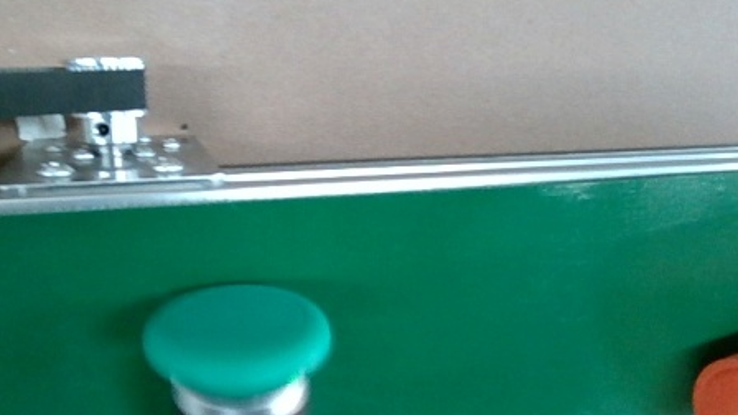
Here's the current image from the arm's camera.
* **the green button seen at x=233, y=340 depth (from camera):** 139 millimeters
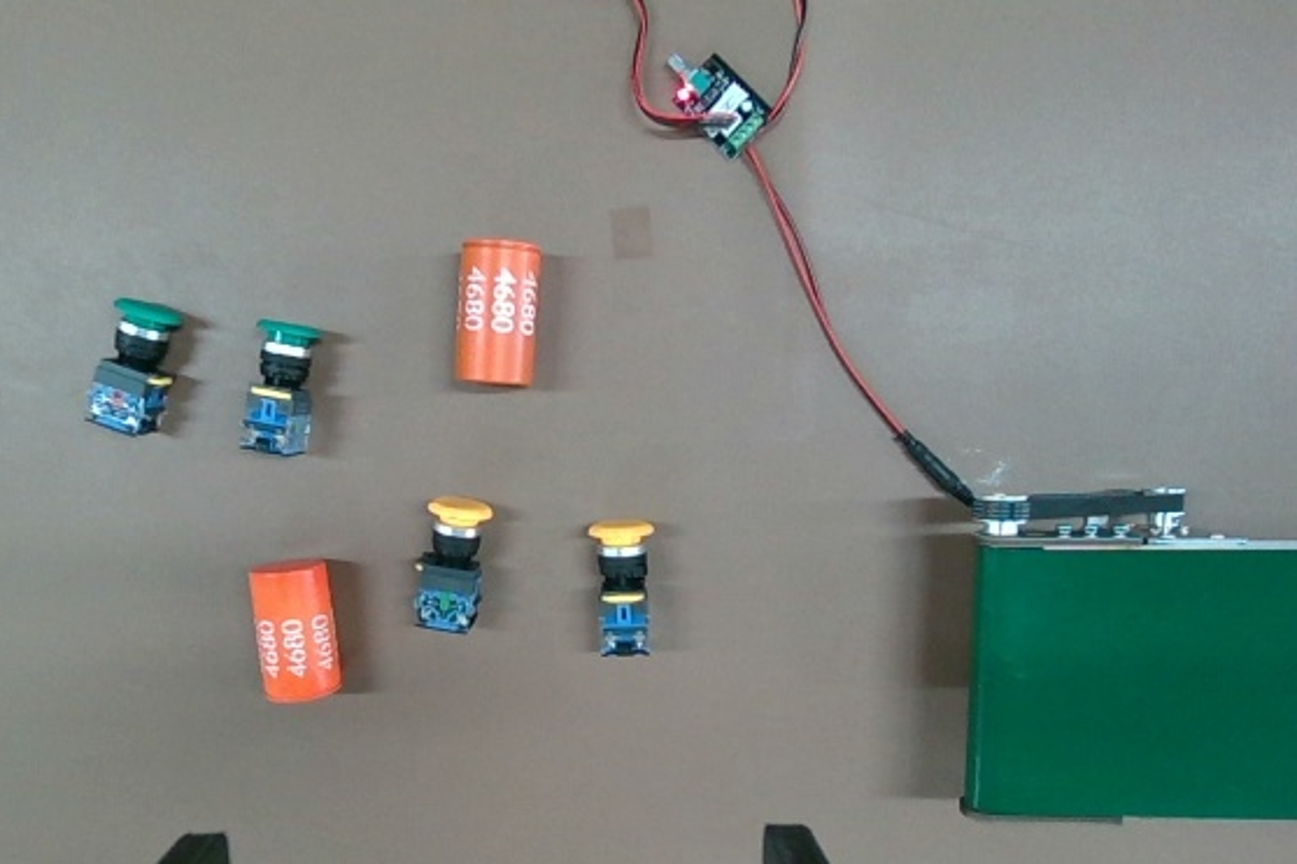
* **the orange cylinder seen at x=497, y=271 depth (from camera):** 503 millimeters
